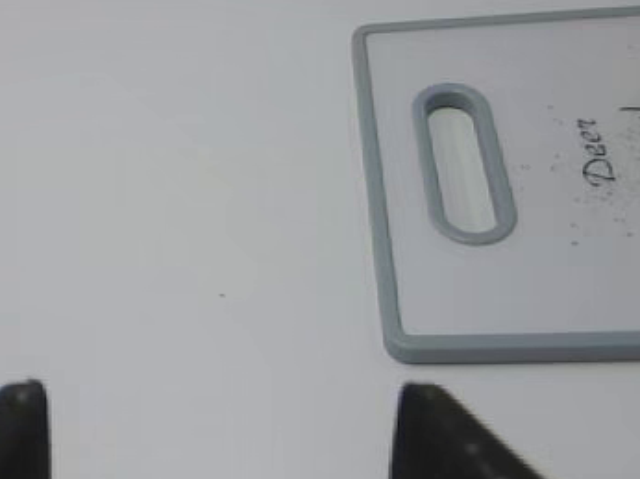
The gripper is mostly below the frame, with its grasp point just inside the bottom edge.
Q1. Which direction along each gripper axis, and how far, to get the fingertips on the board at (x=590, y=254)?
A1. Right by 17.2 centimeters / down by 9.2 centimeters / forward by 28.2 centimeters.

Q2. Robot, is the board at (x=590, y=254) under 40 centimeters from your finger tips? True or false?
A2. True.

